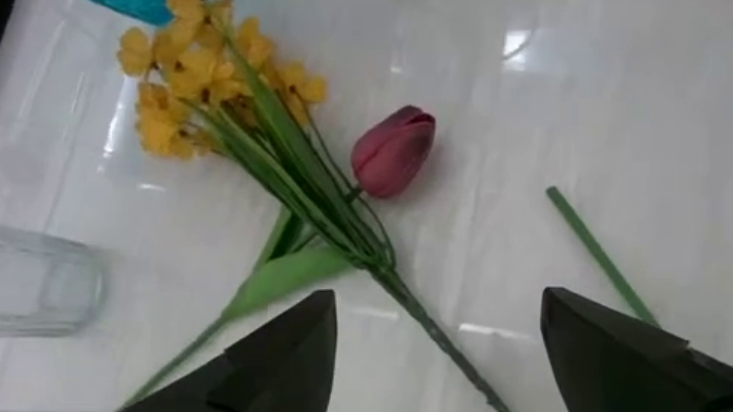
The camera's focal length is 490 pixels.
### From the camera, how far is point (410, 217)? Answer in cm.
approx. 25.0 centimeters

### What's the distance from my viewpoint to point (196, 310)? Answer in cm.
approx. 28.3 centimeters

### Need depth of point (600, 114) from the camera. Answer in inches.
approx. 9.0 inches

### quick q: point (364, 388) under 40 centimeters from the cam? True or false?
true

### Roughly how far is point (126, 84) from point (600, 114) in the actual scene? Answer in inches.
approx. 12.3 inches

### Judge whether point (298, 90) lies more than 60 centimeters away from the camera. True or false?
false

